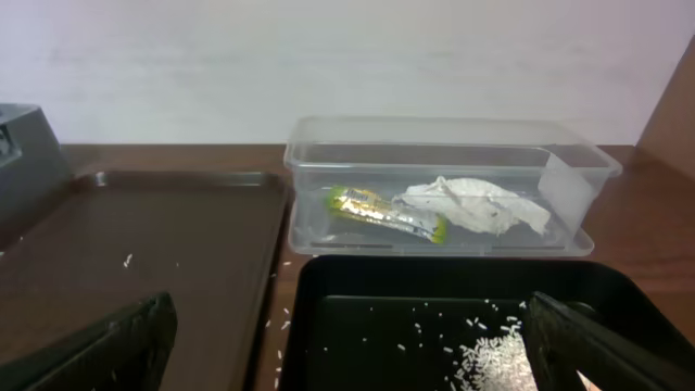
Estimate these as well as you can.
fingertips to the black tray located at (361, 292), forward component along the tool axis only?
17.9cm
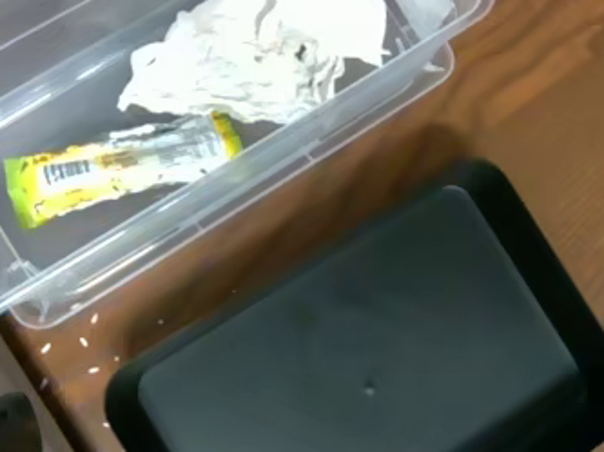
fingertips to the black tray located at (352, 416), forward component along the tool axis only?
21.7cm
